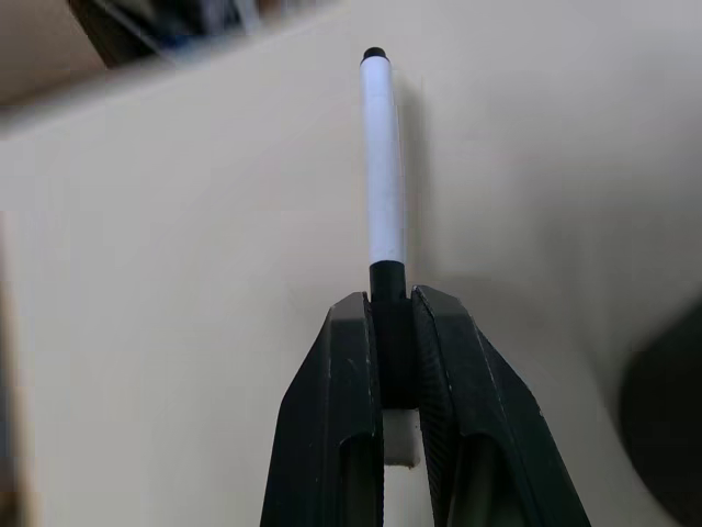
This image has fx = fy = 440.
(1) I'd like to know the distance between the white marker at (382,165) and the surface at (291,392).
Solution: 6.1 cm
(2) Compute the norm of the vector from the surface at (388,154) to the surface at (474,373).
Solution: 6.2 cm
(3) whats closer to the camera the surface at (426,408) or the surface at (370,149)
Solution: the surface at (426,408)
(4) Does the white marker at (382,165) fall at a range of less than 5 cm from the camera?
Solution: no
(5) Okay, the surface at (291,392) versus the surface at (372,161): which one's closer to the camera?
Solution: the surface at (291,392)
(6) whats closer to the camera the surface at (388,154) or the surface at (474,373)
Solution: the surface at (474,373)
(7) Give me the range from the camera to the surface at (326,329).
Solution: 7.8 cm
